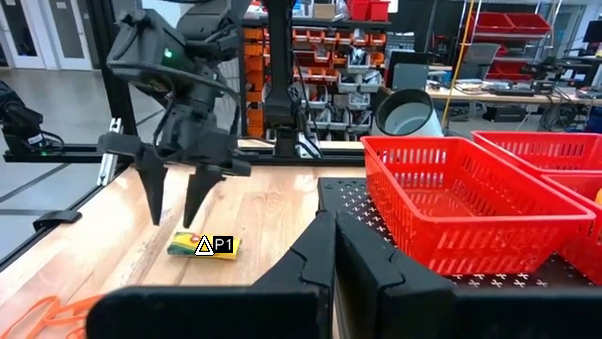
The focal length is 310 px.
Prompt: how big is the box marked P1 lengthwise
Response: approx. 9.6 cm

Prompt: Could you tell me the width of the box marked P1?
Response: approx. 3.3 cm

